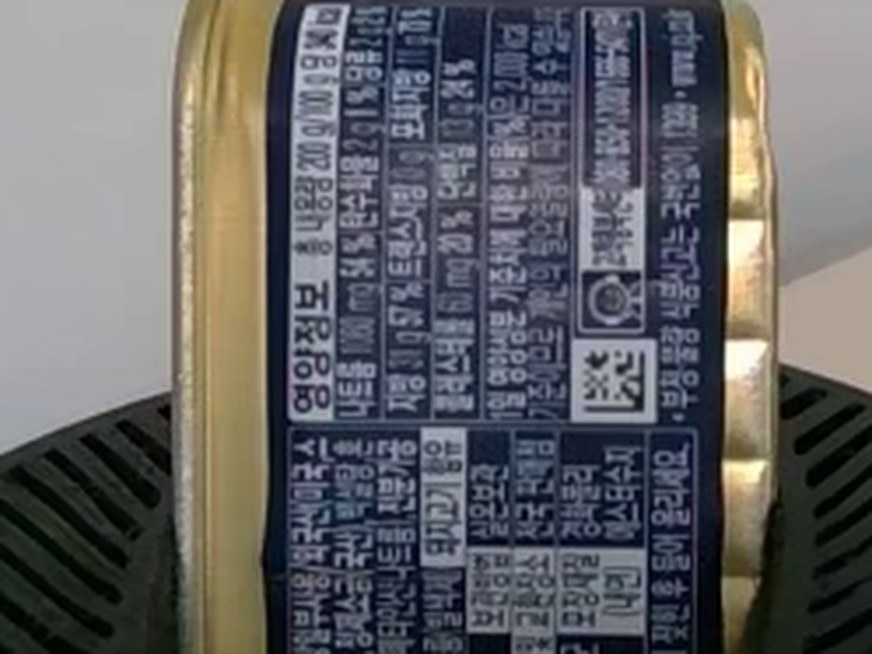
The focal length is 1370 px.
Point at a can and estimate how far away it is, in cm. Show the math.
Location: (478, 222)
Endpoints: (176, 500), (772, 500)
Span in the image = 772 - 176 = 596 px
True span ≈ 4.5 cm
Distance from the camera = focal length × true span / span in the image = 1370 × 4.5 / 596 = 10.3 cm
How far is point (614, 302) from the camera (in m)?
0.104
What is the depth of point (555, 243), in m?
0.104
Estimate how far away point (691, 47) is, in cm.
10.6
